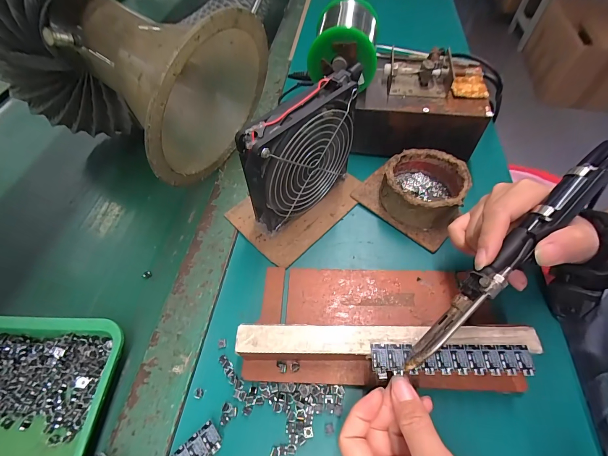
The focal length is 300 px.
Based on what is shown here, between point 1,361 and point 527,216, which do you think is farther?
point 1,361

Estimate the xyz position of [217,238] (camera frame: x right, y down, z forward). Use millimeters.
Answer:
(-93, 11, 319)

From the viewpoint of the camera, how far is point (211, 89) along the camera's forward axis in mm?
347

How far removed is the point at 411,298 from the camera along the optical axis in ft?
0.886

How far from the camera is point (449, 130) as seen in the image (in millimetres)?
326

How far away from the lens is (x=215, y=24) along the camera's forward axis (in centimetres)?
23.0

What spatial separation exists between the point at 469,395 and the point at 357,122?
0.283 metres

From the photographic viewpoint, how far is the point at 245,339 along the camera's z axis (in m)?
0.225

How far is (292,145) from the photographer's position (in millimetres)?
243

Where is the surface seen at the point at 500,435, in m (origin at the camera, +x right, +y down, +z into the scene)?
(0.143, 0.150, 0.216)

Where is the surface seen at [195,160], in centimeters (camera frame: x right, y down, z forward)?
(-12.4, -7.8, 34.3)

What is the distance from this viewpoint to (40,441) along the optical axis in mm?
224

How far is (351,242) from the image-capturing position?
31.4 cm

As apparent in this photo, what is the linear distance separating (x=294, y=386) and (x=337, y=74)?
10.27 inches

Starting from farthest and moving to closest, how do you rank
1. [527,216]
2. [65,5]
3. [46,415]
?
1. [65,5]
2. [46,415]
3. [527,216]

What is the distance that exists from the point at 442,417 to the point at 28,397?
323 millimetres

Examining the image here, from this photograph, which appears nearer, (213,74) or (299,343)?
(299,343)

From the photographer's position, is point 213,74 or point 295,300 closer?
point 295,300

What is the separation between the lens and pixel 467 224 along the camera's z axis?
25.7 cm

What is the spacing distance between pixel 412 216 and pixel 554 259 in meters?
0.131

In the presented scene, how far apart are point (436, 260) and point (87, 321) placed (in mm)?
325

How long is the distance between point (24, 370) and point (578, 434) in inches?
17.19

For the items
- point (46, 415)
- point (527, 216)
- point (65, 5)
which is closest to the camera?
point (527, 216)
